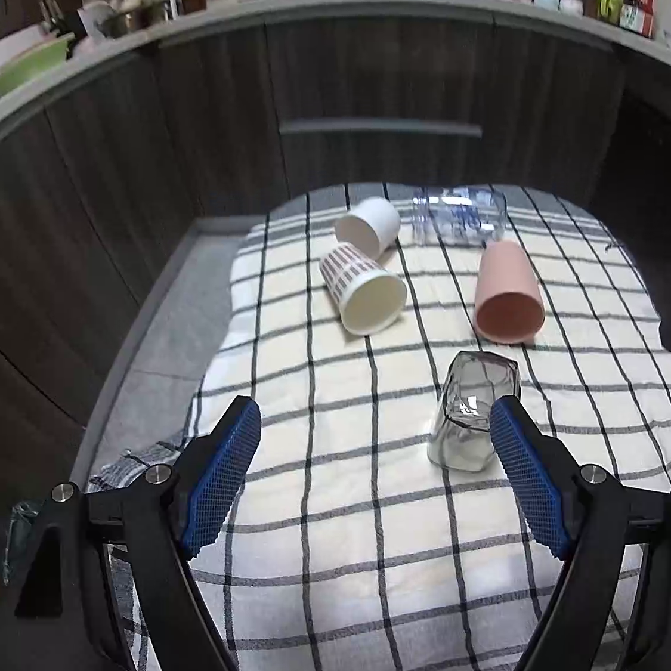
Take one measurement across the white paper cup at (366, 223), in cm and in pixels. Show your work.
Actual size ≈ 6.6 cm
Endpoints: (352, 208), (389, 248)
Size in pixels = √((389 - 352)² + (248 - 208)²) = 54 px
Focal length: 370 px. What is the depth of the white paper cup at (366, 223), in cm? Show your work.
Distance = focal length · actual size / size in pixels = 370 · 6.6 / 54 = 45.2 cm
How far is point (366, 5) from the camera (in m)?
0.685
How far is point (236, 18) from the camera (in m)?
0.699
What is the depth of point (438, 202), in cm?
45.0
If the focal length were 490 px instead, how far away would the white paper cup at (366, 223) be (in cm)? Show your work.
Distance = focal length · actual size / size in pixels = 490 · 6.6 / 54 = 59.9 cm
